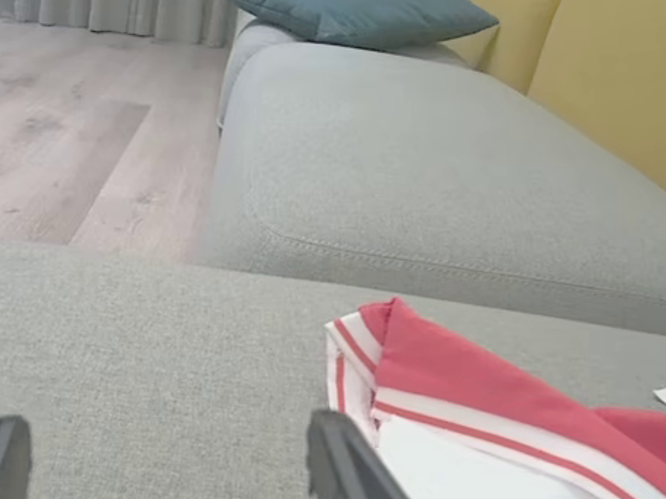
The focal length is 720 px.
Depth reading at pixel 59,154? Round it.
1.76m

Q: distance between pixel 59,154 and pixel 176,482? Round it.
1.66m

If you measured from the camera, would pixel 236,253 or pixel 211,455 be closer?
pixel 211,455

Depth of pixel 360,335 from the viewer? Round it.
0.33m

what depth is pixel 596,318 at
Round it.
0.70m

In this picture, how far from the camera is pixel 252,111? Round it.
1.07m

